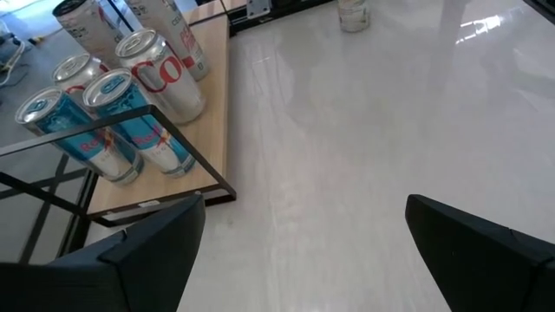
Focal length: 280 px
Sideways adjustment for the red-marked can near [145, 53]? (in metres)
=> Laterally, the red-marked can near [145, 53] lies away from the gripper tips by 0.171 metres to the left.
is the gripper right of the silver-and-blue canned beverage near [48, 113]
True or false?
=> true
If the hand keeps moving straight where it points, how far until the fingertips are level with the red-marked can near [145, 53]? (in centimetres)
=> Moving straight along its axis, the tool tip reaches the level of the red-marked can near [145, 53] after 25.5 centimetres.
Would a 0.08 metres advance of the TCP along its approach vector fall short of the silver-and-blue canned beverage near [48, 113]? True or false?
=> true
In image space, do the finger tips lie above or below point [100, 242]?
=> The finger tips appear above point [100, 242] in the photo.
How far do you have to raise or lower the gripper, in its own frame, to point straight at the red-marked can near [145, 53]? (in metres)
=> The up/down move of the end effector in its own frame that lines it up with the red-marked can near [145, 53] is 0.060 metres up.
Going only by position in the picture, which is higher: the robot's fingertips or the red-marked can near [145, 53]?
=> The red-marked can near [145, 53] is higher in the picture.
